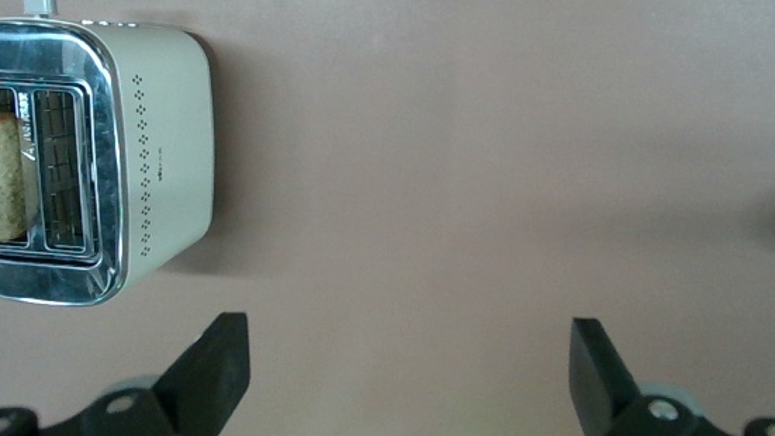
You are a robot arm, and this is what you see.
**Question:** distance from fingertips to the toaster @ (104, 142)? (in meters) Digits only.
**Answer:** 0.41

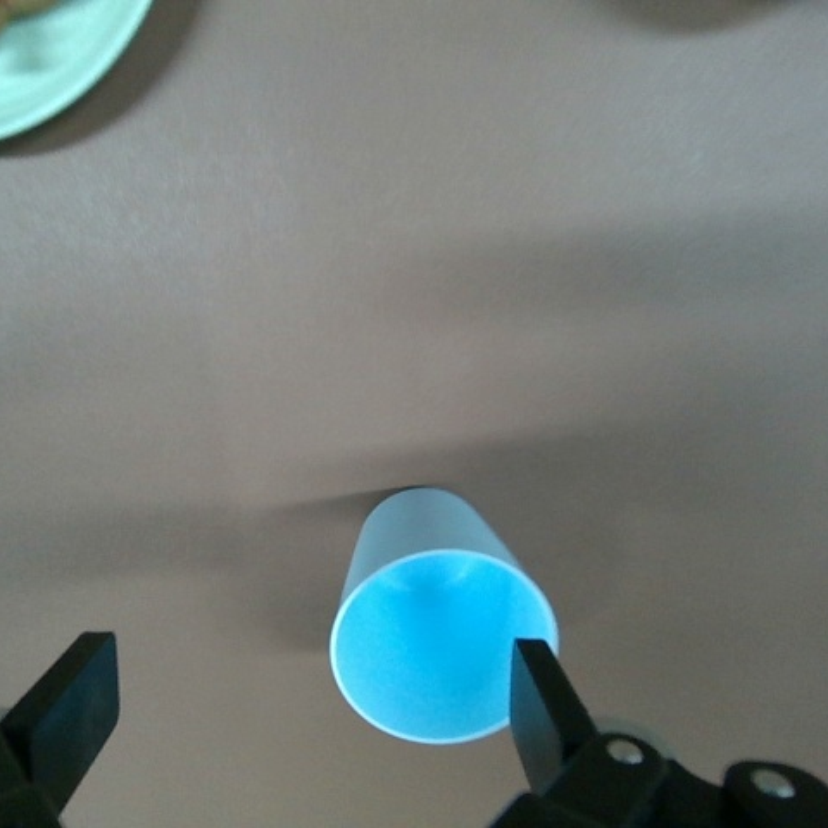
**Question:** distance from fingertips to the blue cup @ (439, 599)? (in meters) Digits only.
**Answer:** 0.15

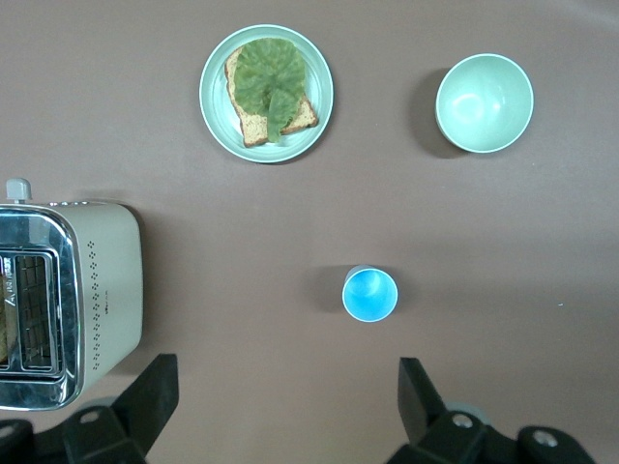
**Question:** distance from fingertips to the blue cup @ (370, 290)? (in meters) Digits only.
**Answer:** 0.44

